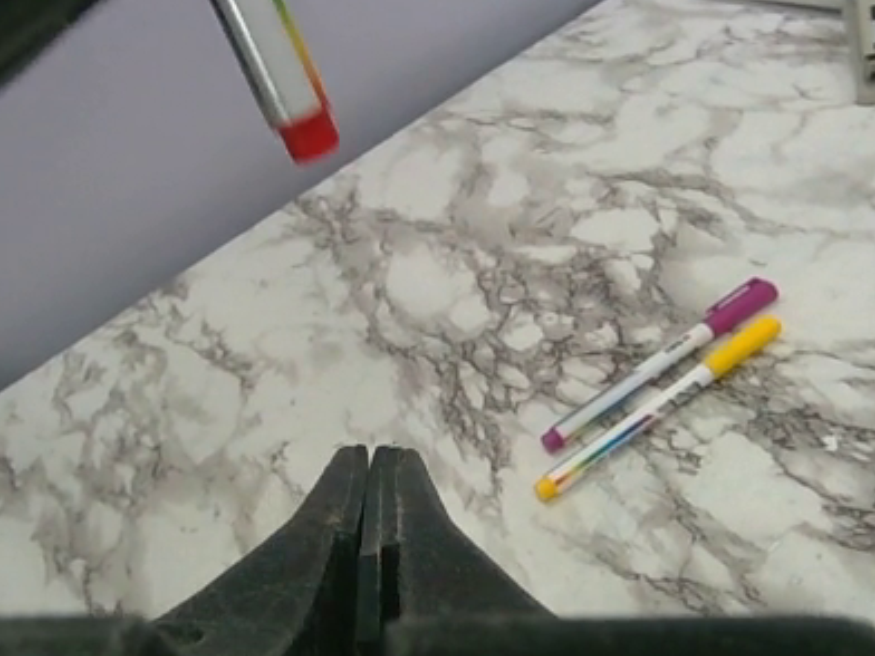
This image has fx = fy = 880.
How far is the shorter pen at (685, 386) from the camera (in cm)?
42.2
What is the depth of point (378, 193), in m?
0.66
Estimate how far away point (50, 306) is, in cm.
67.9
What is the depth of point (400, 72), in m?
0.74
